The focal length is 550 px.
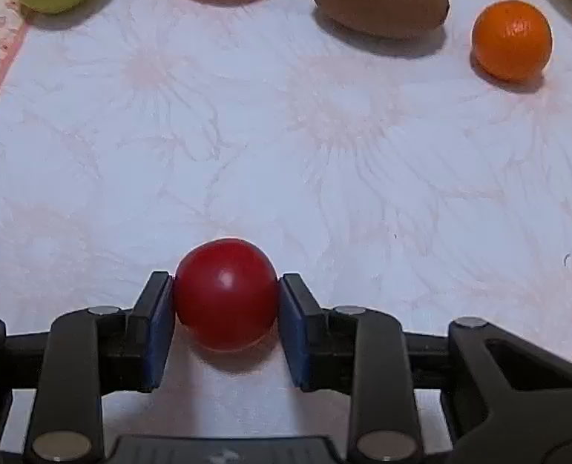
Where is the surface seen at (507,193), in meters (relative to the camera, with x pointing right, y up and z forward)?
(0.087, 0.013, 0.205)

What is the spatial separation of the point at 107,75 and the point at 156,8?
47 mm

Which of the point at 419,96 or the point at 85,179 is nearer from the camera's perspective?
the point at 85,179

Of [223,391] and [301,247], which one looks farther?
[301,247]

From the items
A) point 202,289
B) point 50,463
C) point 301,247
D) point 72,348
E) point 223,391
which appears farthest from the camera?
point 301,247

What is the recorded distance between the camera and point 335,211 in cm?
19.8

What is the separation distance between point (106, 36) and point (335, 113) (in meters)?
0.112

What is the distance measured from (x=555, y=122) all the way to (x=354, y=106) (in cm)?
9.3

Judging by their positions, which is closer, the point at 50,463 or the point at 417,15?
the point at 50,463

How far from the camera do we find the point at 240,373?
0.555 ft

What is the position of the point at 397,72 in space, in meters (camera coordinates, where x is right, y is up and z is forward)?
(0.049, 0.068, 0.231)

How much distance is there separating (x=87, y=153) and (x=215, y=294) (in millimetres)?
100

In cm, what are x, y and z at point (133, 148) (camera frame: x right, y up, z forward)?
(-5.8, 3.2, 20.6)

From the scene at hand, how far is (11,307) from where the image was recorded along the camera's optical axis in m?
0.173

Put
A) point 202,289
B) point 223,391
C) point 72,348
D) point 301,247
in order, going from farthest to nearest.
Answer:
point 301,247 > point 223,391 > point 202,289 > point 72,348

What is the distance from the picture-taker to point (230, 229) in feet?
0.631

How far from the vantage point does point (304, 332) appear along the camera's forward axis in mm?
110

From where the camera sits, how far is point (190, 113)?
0.706ft

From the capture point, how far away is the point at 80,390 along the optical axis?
73 millimetres

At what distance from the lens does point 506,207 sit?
0.202 meters

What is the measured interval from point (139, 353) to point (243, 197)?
4.20 inches

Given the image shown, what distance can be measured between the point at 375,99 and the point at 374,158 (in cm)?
2.9

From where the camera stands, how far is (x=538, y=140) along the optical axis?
218mm
